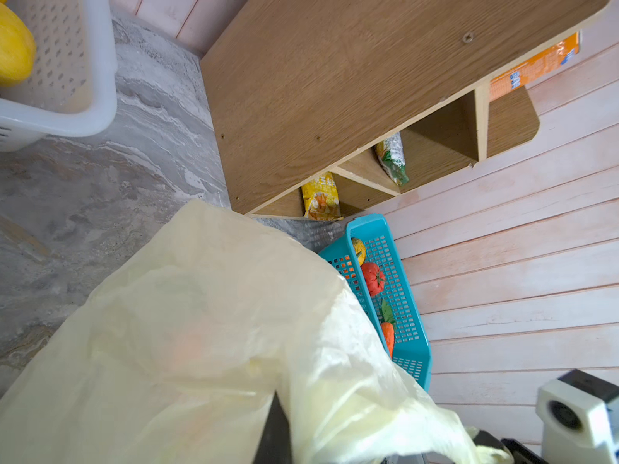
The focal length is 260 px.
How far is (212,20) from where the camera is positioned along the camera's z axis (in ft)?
1.421

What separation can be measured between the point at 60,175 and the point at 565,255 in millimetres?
810

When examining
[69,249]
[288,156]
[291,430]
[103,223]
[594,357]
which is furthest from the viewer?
[594,357]

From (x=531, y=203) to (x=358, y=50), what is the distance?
1.691 ft

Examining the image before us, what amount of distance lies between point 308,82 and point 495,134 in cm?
36.1

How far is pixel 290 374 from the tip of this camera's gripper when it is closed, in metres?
0.008

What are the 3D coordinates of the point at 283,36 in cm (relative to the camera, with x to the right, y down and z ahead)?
(-3.4, -23.2, 33.5)

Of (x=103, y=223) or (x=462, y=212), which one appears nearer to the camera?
(x=103, y=223)

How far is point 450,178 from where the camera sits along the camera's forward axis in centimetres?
64.3

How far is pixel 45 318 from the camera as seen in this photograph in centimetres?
19.0

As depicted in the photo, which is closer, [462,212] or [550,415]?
[550,415]

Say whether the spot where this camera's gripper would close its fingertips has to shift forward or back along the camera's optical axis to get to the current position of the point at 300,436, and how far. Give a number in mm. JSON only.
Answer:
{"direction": "back", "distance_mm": 27}

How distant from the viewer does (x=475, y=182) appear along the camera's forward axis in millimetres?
620

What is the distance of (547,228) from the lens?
562mm

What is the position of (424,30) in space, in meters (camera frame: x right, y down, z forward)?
(0.104, -0.171, 0.248)

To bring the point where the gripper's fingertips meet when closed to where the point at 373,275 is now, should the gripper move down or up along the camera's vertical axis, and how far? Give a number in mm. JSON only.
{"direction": "down", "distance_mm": 42}

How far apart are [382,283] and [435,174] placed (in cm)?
24.9

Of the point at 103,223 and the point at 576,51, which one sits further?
the point at 576,51

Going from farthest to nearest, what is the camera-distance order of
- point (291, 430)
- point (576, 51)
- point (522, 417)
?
point (522, 417) > point (576, 51) > point (291, 430)

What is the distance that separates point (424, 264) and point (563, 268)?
0.822 feet

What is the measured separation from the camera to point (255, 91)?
362 mm

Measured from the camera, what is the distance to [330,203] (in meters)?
0.572

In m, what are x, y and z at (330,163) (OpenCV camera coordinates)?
(0.023, -0.072, 0.300)

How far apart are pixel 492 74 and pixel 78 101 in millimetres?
320

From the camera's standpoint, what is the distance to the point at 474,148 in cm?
47.6

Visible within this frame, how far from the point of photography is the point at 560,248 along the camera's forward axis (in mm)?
553

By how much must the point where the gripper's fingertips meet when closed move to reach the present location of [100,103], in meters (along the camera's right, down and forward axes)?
(-0.140, -0.138, 0.083)
